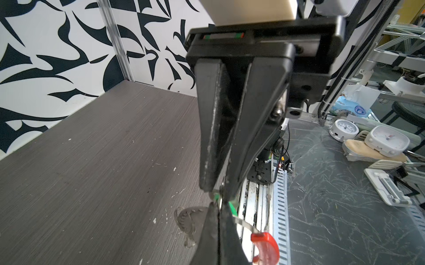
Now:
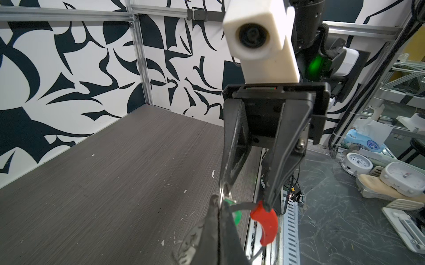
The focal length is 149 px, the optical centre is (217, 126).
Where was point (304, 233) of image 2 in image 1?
[293, 198]
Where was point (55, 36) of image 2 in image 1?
out of view
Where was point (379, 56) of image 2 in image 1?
[377, 12]
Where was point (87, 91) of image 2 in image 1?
[50, 67]
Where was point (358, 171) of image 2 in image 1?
[345, 136]
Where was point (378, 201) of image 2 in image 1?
[361, 163]
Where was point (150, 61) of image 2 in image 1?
[123, 29]
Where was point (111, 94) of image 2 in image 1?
[81, 70]
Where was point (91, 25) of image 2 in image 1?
out of view
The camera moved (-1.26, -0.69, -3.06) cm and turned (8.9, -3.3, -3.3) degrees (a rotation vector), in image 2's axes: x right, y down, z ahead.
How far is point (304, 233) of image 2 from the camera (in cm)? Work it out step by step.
In image 1: (293, 198)
Lens distortion: small, but non-square pixels can throw off triangulation
Depth ≈ 40.2 cm
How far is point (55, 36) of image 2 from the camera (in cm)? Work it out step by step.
In image 1: out of view, so can't triangulate
Depth ≈ 50.0 cm
